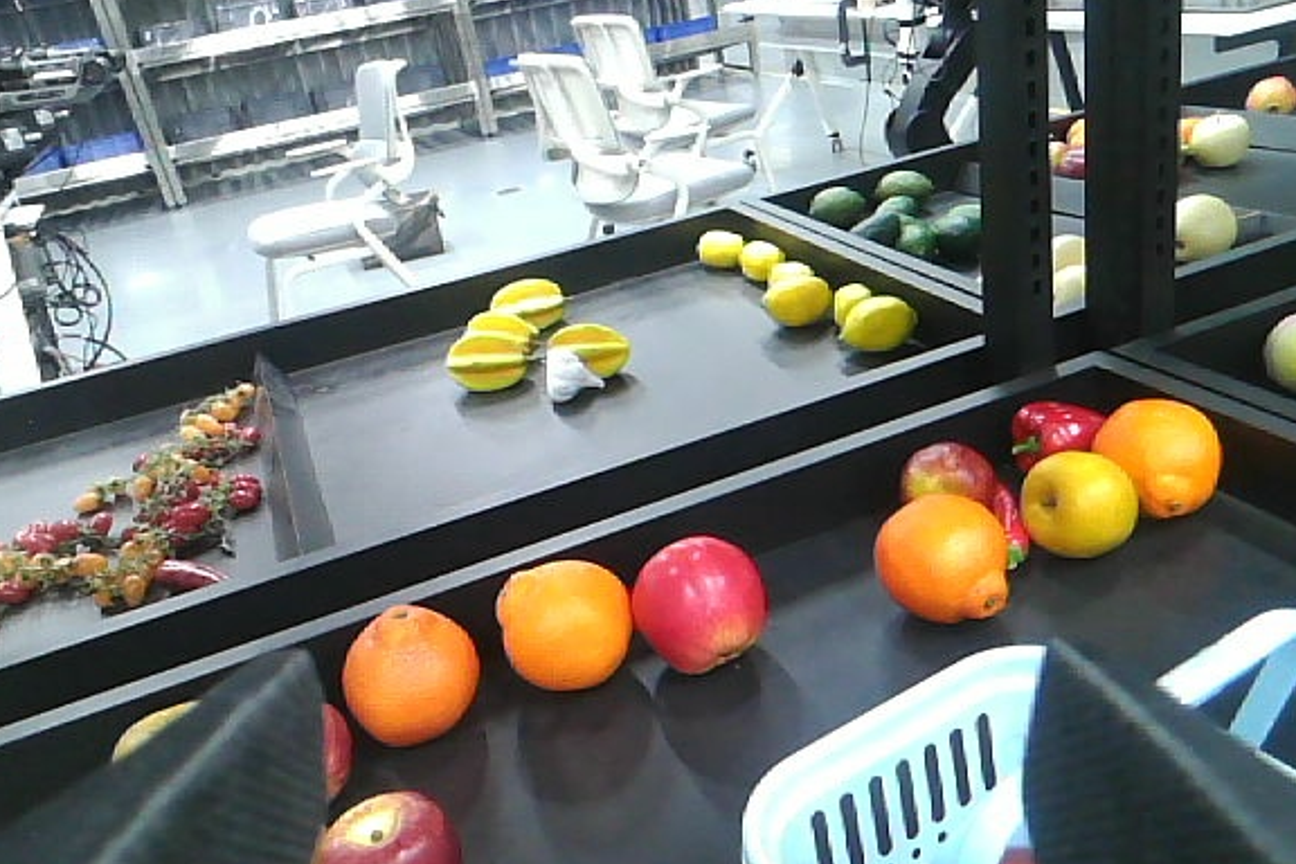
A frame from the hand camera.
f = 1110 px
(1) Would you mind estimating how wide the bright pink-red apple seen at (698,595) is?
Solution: 88 millimeters
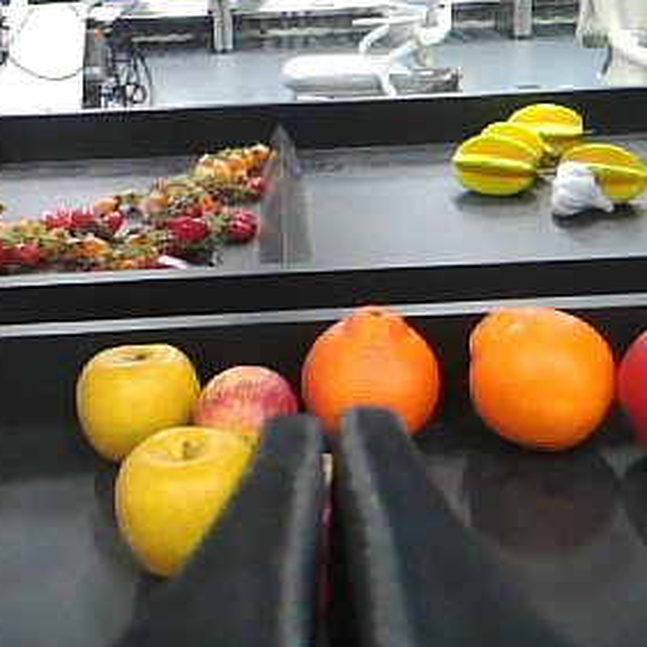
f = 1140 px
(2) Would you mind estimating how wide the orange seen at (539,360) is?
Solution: 90 millimeters
